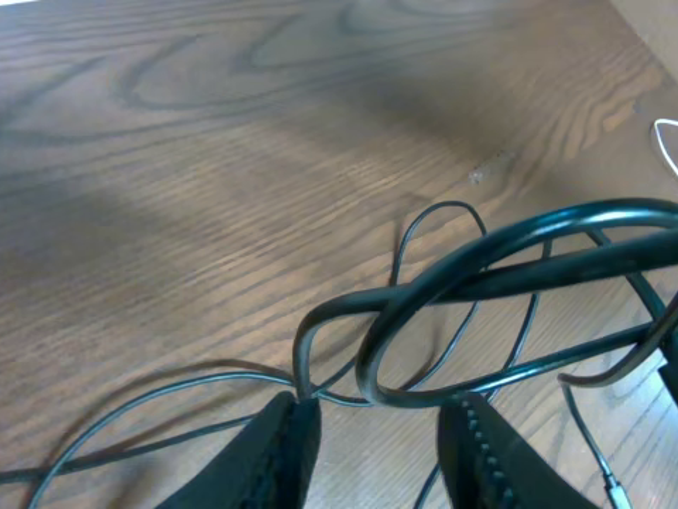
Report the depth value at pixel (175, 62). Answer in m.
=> 0.405
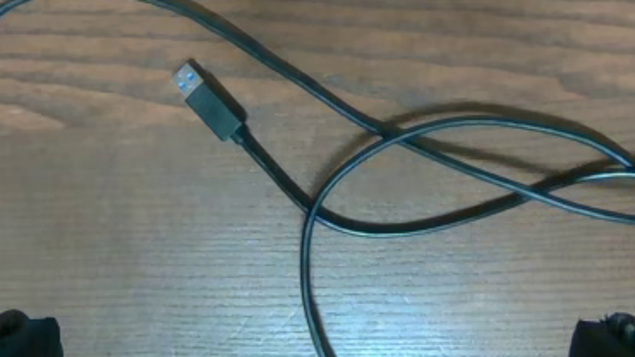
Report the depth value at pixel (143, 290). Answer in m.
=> 0.275
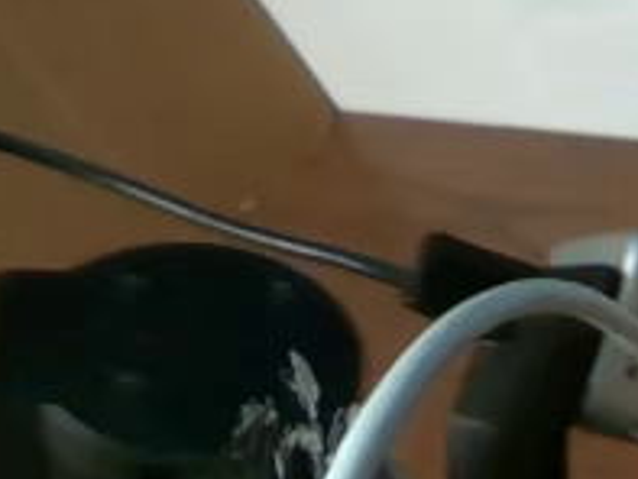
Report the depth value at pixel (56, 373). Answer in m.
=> 0.168
